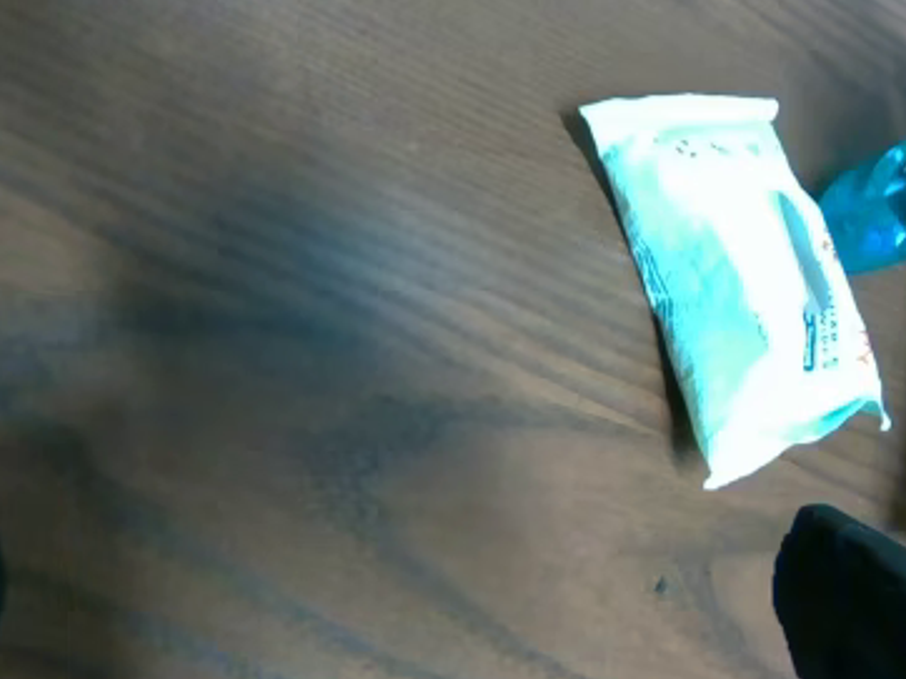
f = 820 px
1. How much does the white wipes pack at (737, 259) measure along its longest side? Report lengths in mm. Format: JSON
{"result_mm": 114}
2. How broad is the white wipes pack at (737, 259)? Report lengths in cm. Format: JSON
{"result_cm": 5.6}
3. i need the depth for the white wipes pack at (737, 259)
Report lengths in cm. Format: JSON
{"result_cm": 23.7}
